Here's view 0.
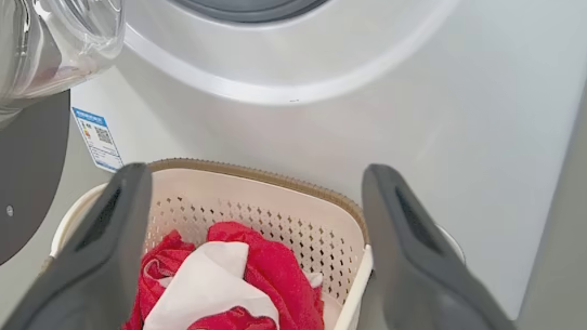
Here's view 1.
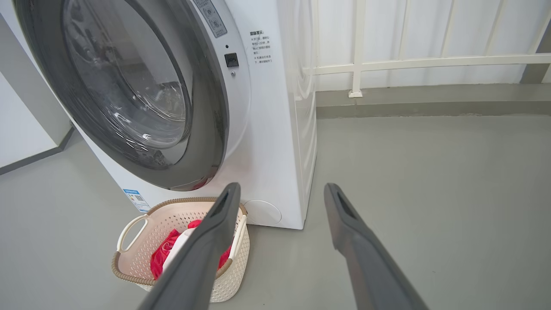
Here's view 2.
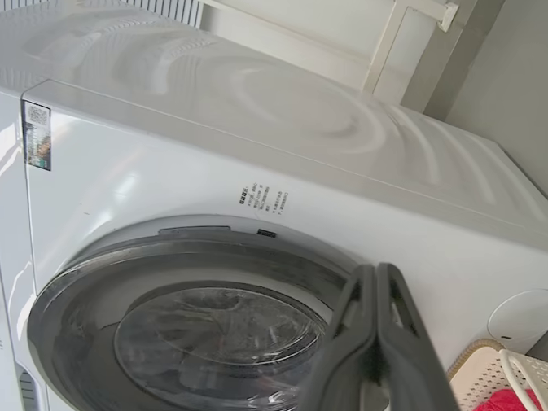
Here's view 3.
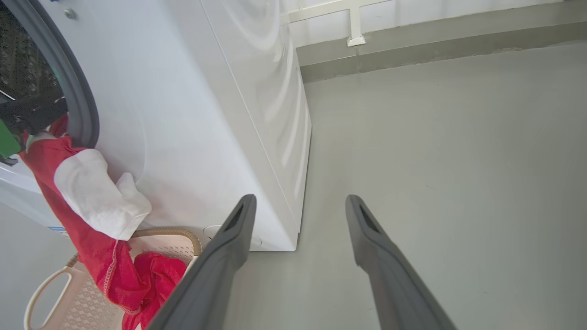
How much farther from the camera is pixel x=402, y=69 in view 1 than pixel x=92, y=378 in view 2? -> 26.1 inches.
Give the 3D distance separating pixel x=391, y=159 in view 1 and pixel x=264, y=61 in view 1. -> Roughly 27.9 inches.
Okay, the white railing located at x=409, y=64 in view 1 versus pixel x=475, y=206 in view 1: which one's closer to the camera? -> Pixel x=475, y=206 in view 1.
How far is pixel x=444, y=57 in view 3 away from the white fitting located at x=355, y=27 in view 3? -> Roughly 15.0 inches.
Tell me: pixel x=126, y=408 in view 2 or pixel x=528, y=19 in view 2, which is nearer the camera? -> Pixel x=126, y=408 in view 2.
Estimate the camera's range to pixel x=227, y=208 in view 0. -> Roughly 24.5 inches.
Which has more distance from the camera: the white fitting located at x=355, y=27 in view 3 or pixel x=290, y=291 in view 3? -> The white fitting located at x=355, y=27 in view 3.
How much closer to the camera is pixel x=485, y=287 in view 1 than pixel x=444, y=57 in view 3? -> 16.5 inches.
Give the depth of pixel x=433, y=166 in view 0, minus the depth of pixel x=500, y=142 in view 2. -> -14.1 inches.
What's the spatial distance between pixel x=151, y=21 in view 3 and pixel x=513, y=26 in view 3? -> Roughly 48.0 inches.
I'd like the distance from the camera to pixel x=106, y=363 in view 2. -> Roughly 22.6 inches.
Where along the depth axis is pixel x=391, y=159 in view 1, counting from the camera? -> Roughly 33.4 inches.
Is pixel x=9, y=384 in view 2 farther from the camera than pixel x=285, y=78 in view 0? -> Yes.
